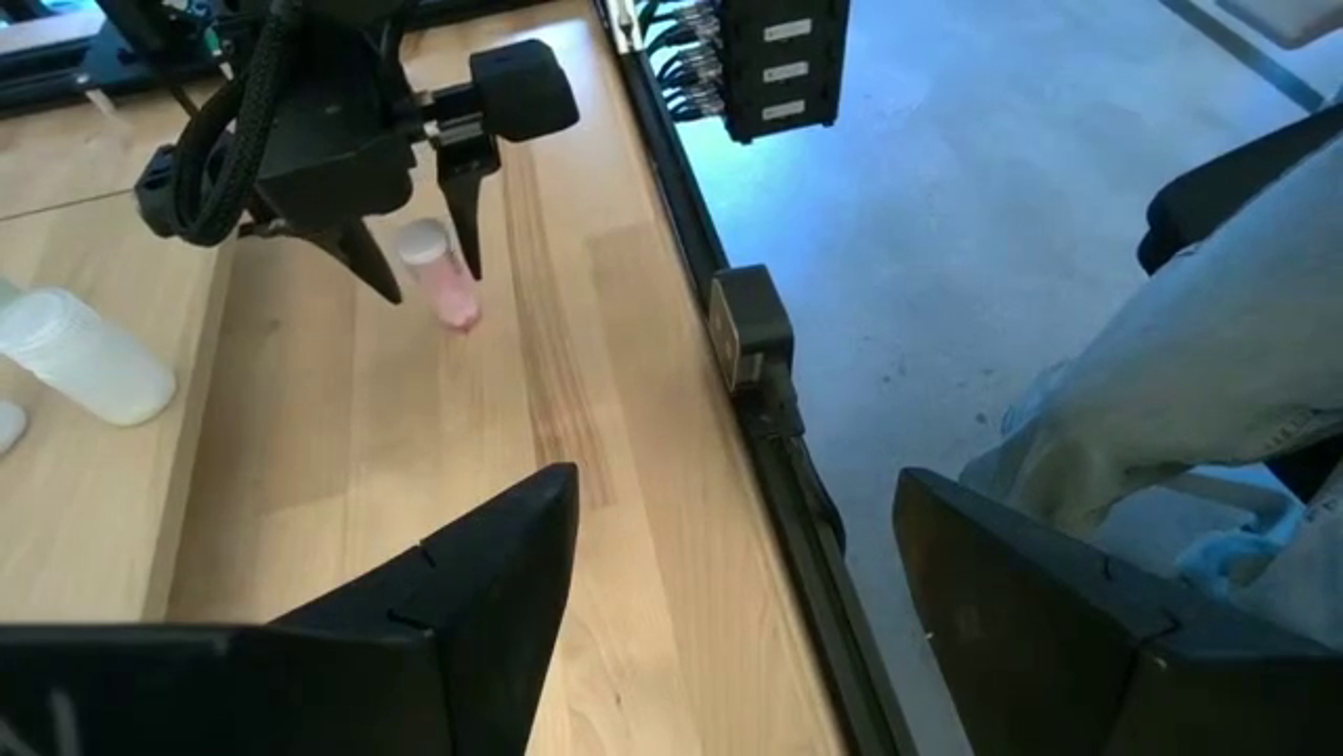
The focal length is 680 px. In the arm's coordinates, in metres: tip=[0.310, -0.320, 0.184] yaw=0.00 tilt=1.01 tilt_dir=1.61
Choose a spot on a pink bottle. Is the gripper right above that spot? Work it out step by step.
Pink bottle: pixel (427, 253)
Where the gripper would land: (735, 735)
Gap right in the image ≈ -0.142 m
Gap up in the image ≈ 0.206 m
Image right, in the arm's axes = (cos(yaw), sin(yaw)) = (cos(0.00), sin(0.00)) = (1.000, 0.000)
Image up, in the arm's axes = (-sin(yaw), cos(yaw)) = (0.000, 1.000)
Move = gap right * image right + gap up * image up = -0.142 * (1.000, 0.000) + 0.206 * (0.000, 1.000) = (-0.142, 0.206) m
New position = tip + move = (0.310, -0.320) + (-0.142, 0.206) = (0.168, -0.114) m
Distance to move = sqrt((-0.142)^2 + 0.206^2) = 0.250 m
Lined up (within 0.02 m)? 0.250 >= 0.02, so no
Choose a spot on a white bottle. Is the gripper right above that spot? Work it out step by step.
White bottle: pixel (87, 358)
Where the gripper would land: (735, 735)
Gap right in the image ≈ -0.270 m
Gap up in the image ≈ 0.134 m
Image right, in the arm's axes = (cos(yaw), sin(yaw)) = (cos(0.00), sin(0.00)) = (1.000, 0.000)
Image up, in the arm's axes = (-sin(yaw), cos(yaw)) = (0.000, 1.000)
Move = gap right * image right + gap up * image up = -0.270 * (1.000, 0.000) + 0.134 * (0.000, 1.000) = (-0.270, 0.134) m
New position = tip + move = (0.310, -0.320) + (-0.270, 0.134) = (0.040, -0.186) m
Distance to move = sqrt((-0.270)^2 + 0.134^2) = 0.301 m
Lined up (within 0.02 m)? 0.301 >= 0.02, so no
